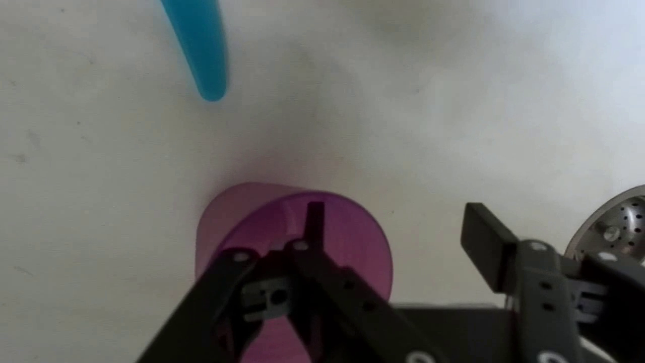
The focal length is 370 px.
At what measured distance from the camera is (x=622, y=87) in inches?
9.17

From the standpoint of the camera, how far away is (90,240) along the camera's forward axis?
0.193 m

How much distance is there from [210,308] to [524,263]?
8.9 centimetres

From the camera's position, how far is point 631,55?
22.2 centimetres

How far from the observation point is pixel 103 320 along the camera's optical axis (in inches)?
8.61

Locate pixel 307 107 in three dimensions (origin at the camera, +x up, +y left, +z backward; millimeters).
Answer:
(39, 9, -189)

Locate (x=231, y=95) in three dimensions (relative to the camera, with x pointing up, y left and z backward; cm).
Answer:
(4.2, 4.5, -17.6)

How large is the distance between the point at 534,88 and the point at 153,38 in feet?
0.674

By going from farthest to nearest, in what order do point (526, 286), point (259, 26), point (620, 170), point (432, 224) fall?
1. point (620, 170)
2. point (432, 224)
3. point (259, 26)
4. point (526, 286)

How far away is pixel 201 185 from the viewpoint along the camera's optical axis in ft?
0.637

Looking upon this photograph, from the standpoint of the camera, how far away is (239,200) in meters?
0.190

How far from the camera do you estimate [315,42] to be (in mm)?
175

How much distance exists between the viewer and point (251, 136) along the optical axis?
0.189m

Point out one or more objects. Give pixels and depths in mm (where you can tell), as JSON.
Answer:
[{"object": "magenta plastic-looking cup", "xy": [355, 234]}, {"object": "narrow bright-blue utensil", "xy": [203, 48], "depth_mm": 160}]

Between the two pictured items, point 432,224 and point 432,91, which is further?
point 432,224

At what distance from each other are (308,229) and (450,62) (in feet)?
0.410

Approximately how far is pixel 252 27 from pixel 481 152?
0.155m

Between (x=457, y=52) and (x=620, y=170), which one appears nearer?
(x=457, y=52)
